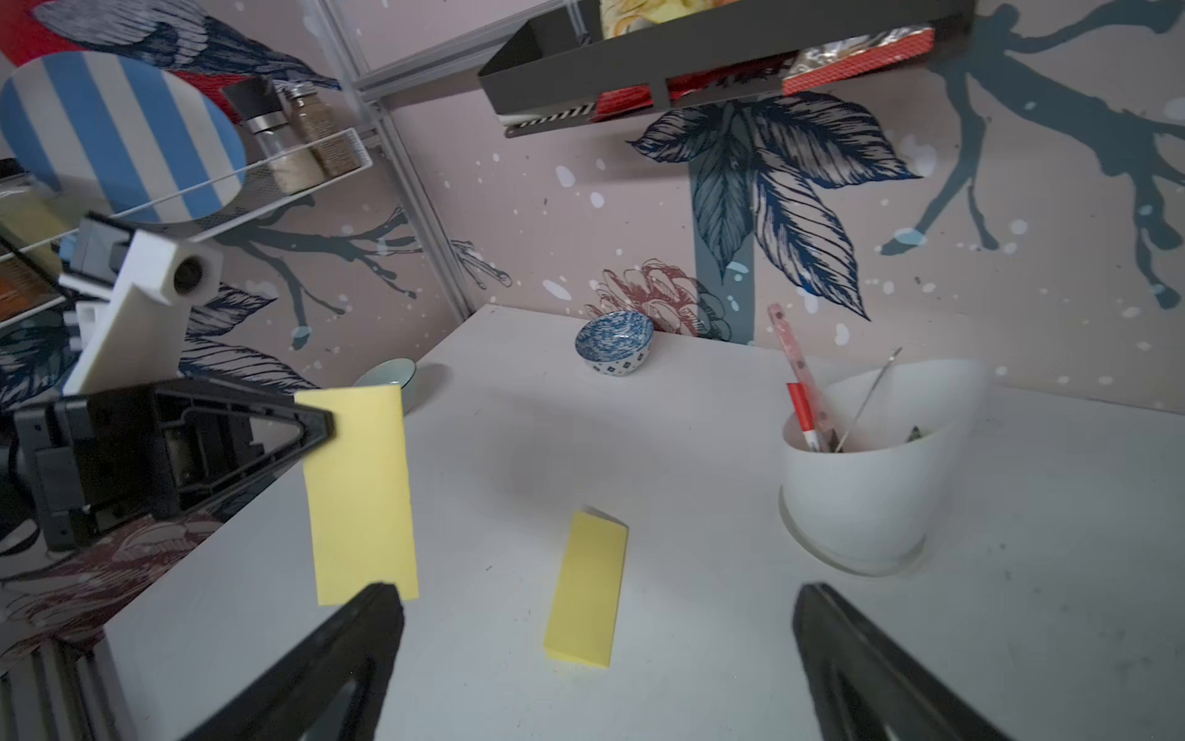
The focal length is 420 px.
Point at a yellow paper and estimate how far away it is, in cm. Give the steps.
Location: (355, 472)
Edges: (307, 500), (409, 490)
Size in pixels = sqrt((409 - 307)**2 + (500 - 490)**2) = 102 px
Actual size ~ 5.9 cm
Distance from the camera = focal length * actual size / size in pixels = 420 * 5.9 / 102 = 24.3 cm
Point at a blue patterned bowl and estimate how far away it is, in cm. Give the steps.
Location: (615, 338)
Edges: (575, 343), (650, 343)
Size in pixels = 650 - 575 = 75 px
Actual size ~ 11.5 cm
Distance from the camera = focal length * actual size / size in pixels = 420 * 11.5 / 75 = 64.4 cm
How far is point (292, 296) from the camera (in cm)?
69.1
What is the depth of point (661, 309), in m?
0.691
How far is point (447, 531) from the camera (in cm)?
49.6
